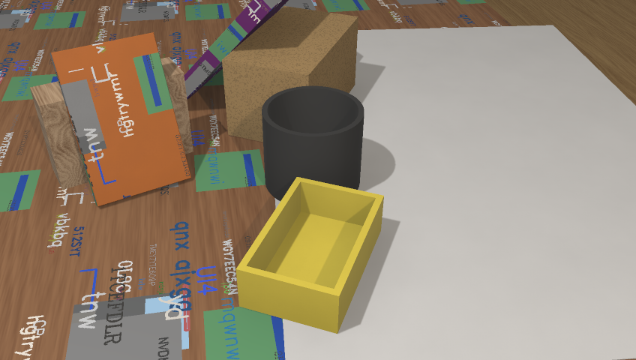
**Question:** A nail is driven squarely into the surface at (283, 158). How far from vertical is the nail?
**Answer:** approx. 90°

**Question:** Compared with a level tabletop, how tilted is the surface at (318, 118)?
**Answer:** approx. 90°

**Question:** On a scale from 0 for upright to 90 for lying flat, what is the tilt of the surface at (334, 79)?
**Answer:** approx. 0°

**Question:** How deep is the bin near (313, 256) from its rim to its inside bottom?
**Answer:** approx. 2.8 centimetres

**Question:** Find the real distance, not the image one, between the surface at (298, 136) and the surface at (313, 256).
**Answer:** approx. 8.6 centimetres

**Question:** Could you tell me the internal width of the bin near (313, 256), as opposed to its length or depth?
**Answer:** approx. 5.7 centimetres

